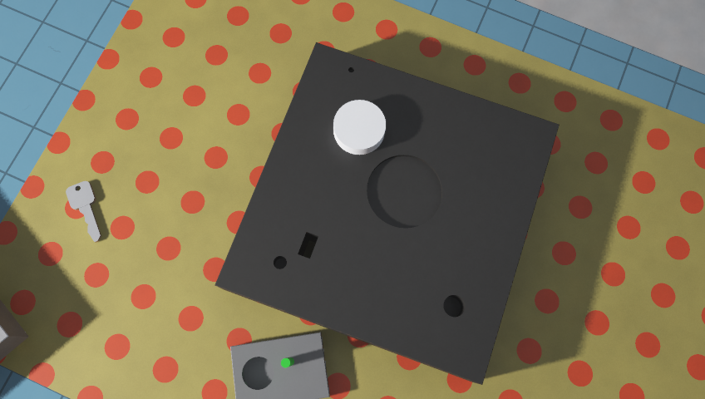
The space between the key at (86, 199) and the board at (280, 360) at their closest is 0.127 m.
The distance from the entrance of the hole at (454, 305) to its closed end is 0.016 m.
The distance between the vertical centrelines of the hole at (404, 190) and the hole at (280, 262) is 0.100 m.
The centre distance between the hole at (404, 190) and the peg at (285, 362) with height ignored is 0.141 m.
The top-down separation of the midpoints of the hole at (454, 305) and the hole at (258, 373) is 0.140 m.
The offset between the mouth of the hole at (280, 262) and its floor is 0.011 m.
